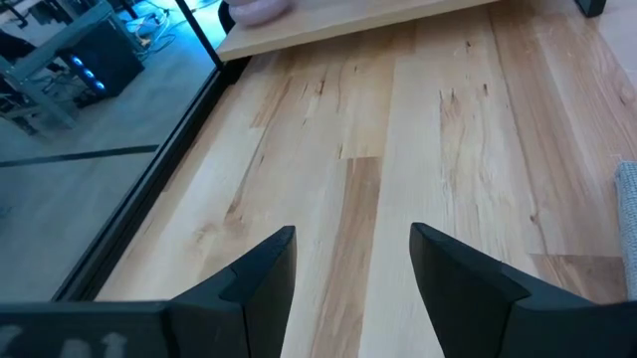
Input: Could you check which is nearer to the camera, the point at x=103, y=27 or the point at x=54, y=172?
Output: the point at x=54, y=172
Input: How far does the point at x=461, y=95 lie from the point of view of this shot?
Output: 0.3 m
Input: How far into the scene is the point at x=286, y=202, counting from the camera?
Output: 0.3 m
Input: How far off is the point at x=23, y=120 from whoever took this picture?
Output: 3.1 m
